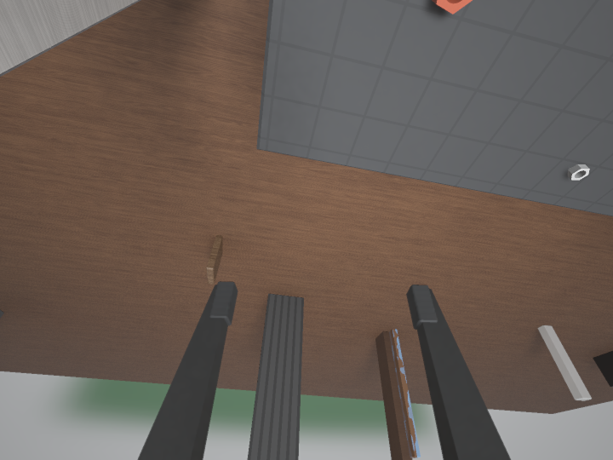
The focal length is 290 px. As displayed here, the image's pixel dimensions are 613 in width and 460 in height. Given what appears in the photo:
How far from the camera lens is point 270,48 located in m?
0.149

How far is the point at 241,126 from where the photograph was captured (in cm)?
103.5

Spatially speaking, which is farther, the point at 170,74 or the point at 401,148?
the point at 170,74

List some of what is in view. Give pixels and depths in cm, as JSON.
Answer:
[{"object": "nut", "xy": [578, 172], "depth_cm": 20.1}]

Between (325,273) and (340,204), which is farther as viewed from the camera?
(325,273)

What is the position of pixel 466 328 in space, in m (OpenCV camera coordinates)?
(1.248, 0.765, 2.253)

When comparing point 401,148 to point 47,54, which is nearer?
point 401,148

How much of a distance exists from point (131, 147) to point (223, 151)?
353 mm

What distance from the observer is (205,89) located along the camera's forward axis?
0.940m

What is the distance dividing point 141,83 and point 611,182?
1129mm

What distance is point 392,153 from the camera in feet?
0.637

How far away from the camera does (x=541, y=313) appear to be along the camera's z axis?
2.043m

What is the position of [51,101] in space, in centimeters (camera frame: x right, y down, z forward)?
(-86.7, -43.5, 98.5)

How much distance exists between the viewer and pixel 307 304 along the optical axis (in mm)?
2026

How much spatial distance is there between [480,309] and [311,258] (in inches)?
51.69

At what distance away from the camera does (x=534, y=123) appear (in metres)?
0.176

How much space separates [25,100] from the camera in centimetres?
98.2

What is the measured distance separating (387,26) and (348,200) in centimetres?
115.6
